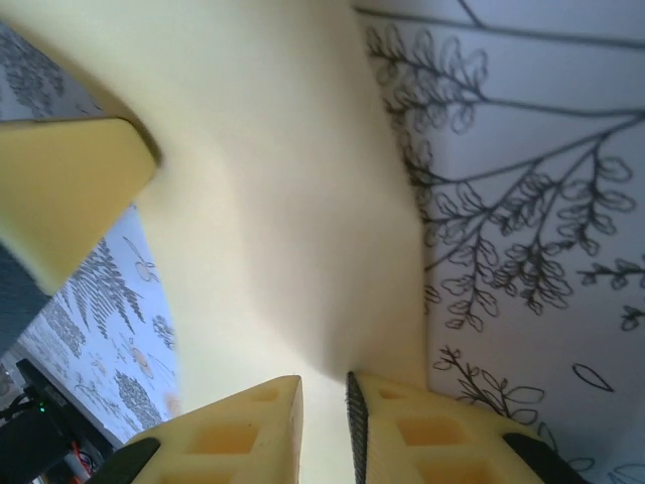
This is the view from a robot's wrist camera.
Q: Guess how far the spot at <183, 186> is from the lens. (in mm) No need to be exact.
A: 99 mm
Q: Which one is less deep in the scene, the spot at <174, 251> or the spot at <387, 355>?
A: the spot at <387, 355>
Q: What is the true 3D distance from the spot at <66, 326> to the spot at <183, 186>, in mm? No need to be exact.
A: 215 mm
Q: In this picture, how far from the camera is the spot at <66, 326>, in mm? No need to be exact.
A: 254 mm
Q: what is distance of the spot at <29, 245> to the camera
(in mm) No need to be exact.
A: 76 mm
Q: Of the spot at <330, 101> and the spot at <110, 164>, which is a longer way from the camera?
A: the spot at <110, 164>
